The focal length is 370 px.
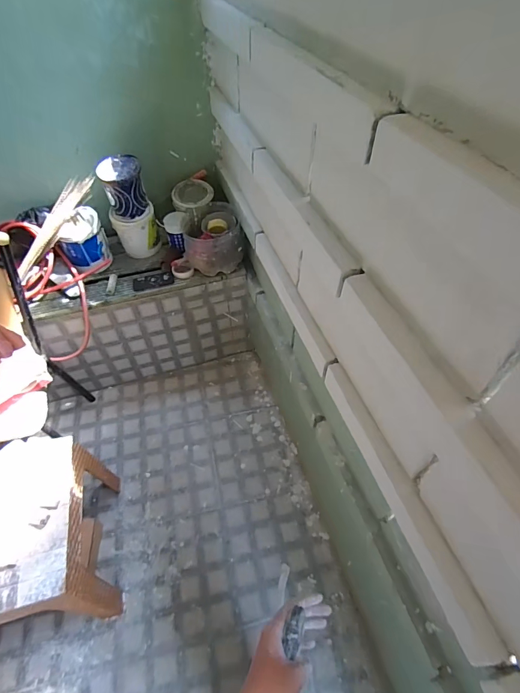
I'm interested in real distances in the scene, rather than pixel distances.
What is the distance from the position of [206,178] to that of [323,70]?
1.147 metres

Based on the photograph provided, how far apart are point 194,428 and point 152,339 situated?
1.505ft

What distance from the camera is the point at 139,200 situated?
1486 mm

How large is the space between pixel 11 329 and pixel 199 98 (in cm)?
112.3

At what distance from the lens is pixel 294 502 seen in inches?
58.90

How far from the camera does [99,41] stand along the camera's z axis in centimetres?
125.2

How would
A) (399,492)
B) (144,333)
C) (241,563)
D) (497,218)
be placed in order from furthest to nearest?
(144,333)
(241,563)
(399,492)
(497,218)

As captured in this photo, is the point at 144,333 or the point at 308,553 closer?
the point at 308,553

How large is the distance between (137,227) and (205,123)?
1.673ft

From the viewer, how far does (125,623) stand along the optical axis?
1238 millimetres

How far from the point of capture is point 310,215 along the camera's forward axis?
2.744ft

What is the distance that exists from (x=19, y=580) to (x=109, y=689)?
513 mm

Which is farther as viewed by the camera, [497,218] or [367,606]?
[367,606]

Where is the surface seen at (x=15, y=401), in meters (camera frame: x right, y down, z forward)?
(-0.802, 0.180, 1.215)

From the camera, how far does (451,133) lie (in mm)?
444

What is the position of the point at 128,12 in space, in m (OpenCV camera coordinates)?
(-0.424, -1.081, 1.197)

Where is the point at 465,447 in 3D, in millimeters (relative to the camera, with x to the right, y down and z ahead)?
(280, 138, 505)

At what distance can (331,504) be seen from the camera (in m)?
1.441

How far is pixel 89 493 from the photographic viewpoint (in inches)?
59.90

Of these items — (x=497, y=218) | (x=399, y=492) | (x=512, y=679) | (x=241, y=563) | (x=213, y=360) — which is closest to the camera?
(x=497, y=218)

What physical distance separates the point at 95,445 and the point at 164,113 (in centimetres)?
142.4

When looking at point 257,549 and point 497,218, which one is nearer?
point 497,218

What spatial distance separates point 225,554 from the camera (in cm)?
138.1
